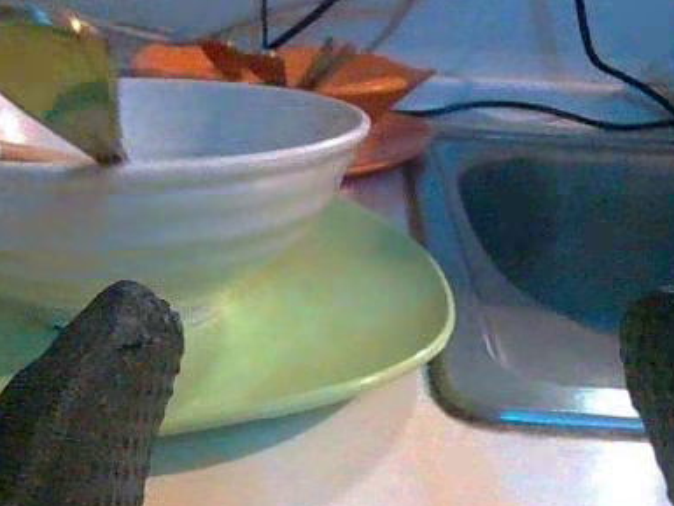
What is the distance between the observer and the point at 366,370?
0.202 m

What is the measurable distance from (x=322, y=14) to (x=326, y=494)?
49.7 cm

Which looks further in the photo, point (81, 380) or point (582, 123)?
point (582, 123)

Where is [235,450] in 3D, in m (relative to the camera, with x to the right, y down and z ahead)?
(-0.027, 0.052, 0.181)

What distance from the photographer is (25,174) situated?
0.518 feet

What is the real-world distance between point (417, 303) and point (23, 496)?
0.617ft

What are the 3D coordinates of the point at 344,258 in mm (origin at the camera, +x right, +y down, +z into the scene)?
(3, 2, 275)

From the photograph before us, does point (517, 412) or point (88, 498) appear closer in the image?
point (88, 498)

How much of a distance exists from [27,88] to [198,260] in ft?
0.215

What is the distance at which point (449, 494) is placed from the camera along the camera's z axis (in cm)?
17.2

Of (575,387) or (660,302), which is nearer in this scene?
(660,302)

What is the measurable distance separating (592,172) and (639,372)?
47.8 cm

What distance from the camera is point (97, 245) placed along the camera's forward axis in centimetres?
17.3

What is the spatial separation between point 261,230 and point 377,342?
5.1 centimetres

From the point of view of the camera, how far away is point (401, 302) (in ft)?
0.794

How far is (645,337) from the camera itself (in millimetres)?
95

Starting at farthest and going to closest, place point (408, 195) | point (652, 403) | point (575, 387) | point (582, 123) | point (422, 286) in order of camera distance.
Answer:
point (582, 123) > point (408, 195) > point (422, 286) > point (575, 387) > point (652, 403)

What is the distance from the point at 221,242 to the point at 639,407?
0.397ft

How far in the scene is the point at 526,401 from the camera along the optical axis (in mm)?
204

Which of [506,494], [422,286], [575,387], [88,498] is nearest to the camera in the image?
[88,498]

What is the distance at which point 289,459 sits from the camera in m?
0.180

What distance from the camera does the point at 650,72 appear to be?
0.596 m

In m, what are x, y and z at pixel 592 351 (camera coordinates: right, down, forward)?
(0.089, 0.034, 0.243)
